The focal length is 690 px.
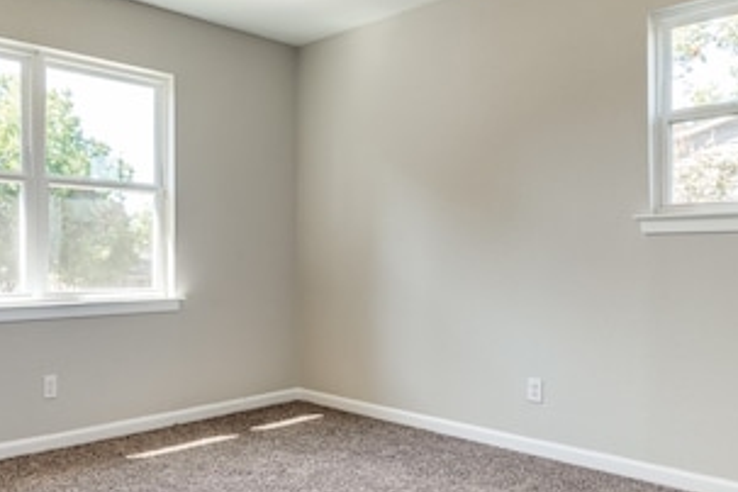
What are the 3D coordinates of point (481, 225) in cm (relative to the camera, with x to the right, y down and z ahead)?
(59, -11, 405)

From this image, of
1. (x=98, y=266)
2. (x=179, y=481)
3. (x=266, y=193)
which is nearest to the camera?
(x=179, y=481)

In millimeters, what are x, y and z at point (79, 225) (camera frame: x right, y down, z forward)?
(-1662, -118, 3701)

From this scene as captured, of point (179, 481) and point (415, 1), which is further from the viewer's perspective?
point (415, 1)

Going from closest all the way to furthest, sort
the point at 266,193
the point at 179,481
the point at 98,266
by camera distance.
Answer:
the point at 179,481, the point at 98,266, the point at 266,193

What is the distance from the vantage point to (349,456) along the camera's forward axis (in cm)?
364

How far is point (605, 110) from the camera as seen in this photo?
362 centimetres

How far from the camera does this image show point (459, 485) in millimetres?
3270

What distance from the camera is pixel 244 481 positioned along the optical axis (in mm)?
3168

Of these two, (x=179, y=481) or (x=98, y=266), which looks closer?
(x=179, y=481)

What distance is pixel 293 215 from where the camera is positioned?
194 inches

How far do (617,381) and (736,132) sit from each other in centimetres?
123

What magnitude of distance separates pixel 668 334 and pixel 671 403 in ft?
1.01

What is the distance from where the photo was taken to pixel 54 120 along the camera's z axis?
359cm

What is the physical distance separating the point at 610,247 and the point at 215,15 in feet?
8.68

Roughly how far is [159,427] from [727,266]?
303 centimetres

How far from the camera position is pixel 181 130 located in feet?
13.7

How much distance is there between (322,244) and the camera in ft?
15.8

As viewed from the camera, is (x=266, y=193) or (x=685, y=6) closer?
(x=685, y=6)

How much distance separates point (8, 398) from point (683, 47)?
3688 mm

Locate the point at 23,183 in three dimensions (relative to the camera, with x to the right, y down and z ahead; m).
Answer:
(-1.85, -0.33, 3.41)

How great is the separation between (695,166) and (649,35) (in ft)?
2.12

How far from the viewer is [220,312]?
4395 millimetres
